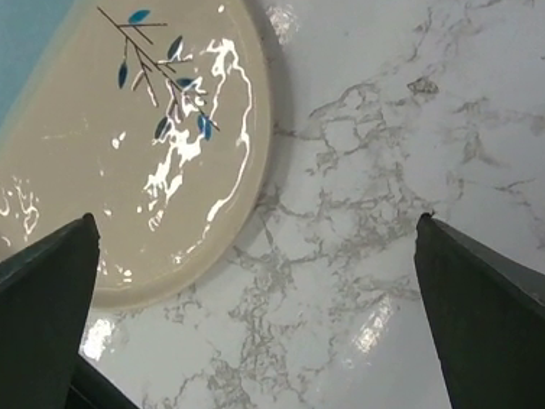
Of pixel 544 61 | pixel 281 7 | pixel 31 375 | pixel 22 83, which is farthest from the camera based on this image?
pixel 22 83

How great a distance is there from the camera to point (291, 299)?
0.284 metres

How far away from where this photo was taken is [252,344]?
0.295 m

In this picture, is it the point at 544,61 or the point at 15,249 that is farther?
the point at 15,249

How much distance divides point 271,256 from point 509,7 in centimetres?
15.6

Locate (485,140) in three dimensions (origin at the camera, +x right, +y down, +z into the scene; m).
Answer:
(0.092, -0.028, 0.243)

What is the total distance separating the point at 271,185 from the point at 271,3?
0.288 feet

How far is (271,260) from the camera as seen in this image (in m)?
0.284

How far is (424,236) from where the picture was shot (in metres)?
0.148

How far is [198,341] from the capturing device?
0.305 m

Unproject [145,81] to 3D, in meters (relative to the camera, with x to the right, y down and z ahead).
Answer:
(-0.066, -0.064, 0.288)

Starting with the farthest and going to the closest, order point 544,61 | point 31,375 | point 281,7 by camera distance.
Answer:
1. point 281,7
2. point 544,61
3. point 31,375

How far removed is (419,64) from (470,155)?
46 mm

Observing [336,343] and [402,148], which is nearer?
[402,148]

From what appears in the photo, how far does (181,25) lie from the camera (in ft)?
0.911

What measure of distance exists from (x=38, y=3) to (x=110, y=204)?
11.6 centimetres

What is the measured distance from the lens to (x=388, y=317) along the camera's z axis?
270mm

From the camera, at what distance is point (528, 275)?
0.347ft

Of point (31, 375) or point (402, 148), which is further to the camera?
point (402, 148)

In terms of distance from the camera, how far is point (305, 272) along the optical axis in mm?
279

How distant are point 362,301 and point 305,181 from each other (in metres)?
0.063

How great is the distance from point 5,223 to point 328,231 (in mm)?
194

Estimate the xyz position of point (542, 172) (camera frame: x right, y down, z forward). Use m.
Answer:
(0.114, -0.014, 0.238)
